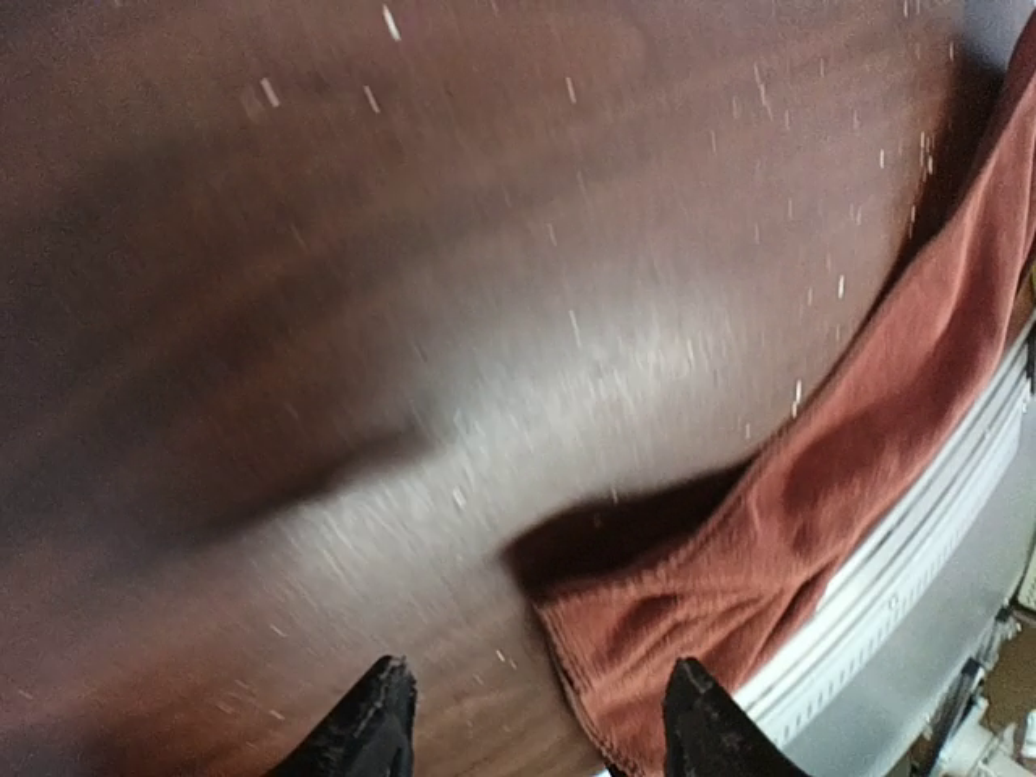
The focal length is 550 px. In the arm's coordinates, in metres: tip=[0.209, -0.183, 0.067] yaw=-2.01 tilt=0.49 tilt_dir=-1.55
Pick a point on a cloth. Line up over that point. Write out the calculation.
Cloth: pixel (721, 598)
Going straight down, the gripper lands at: (439, 548)
Error right in the picture ≈ 0.101 m
Error up in the picture ≈ -0.040 m
Picture right, in the arm's axes = (cos(yaw), sin(yaw)) = (cos(-2.01), sin(-2.01)) = (-0.425, -0.905)
Picture up, in the arm's axes = (-sin(yaw), cos(yaw)) = (0.905, -0.425)
Move = error right · picture right + error up · picture up = 0.101 · (-0.425, -0.905) + (-0.040) · (0.905, -0.425) = (-0.079, -0.074) m
Goal = tip + move = (0.209, -0.183) + (-0.079, -0.074) = (0.130, -0.257) m
Length of the move = √((-0.079)² + (-0.074)²) = 0.108 m
Lined up before moving (within 0.02 m)? 0.108 ≥ 0.02, so no
